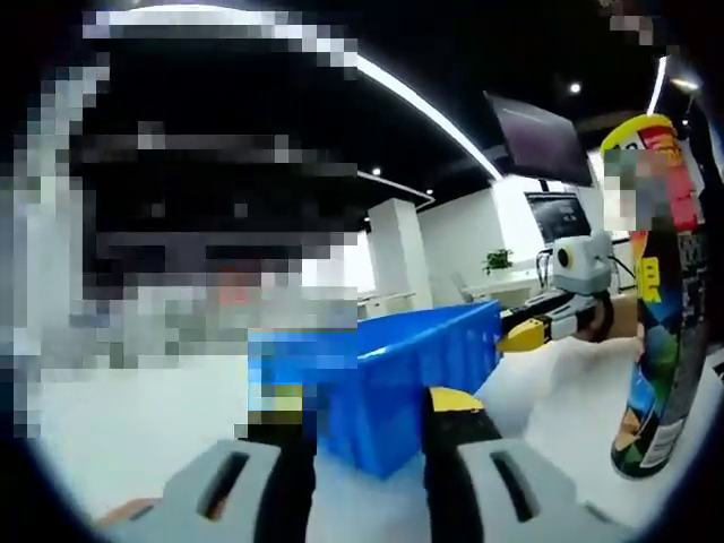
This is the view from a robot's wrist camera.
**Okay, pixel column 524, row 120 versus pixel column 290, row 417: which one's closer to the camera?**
Pixel column 290, row 417 sits closer.

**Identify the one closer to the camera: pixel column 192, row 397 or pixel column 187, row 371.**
Pixel column 192, row 397, I think.

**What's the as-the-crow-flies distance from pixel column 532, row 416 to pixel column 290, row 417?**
Best guess: 22.2 cm.

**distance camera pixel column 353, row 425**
I'd estimate 9.0 cm.

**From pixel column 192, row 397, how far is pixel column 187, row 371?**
24.0 cm

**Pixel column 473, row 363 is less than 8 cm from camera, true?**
No

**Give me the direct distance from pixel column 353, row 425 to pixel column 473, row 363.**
About 11.2 cm, straight-line.

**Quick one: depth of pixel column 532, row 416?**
Estimated at 16.2 cm.

